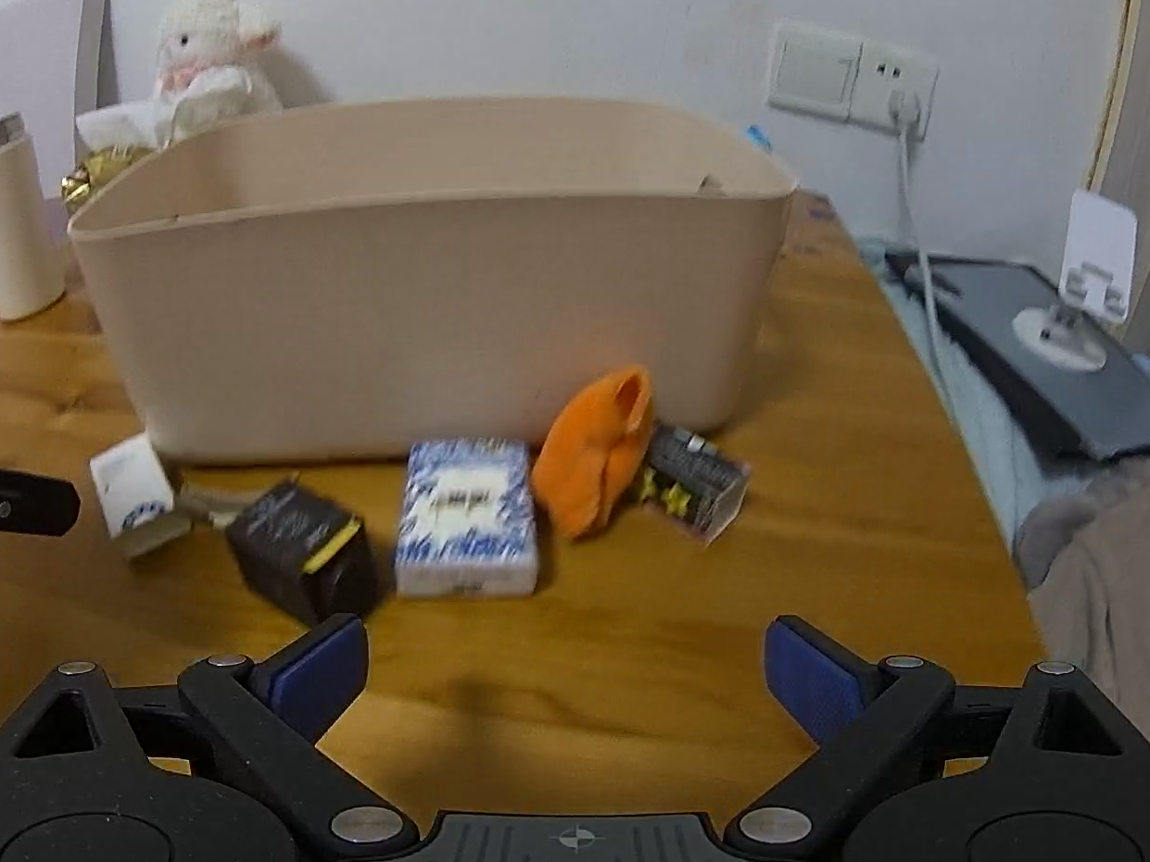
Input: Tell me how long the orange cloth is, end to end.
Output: 64 mm
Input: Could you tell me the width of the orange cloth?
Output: 35 mm
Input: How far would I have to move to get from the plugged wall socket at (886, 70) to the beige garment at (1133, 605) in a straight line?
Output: 538 mm
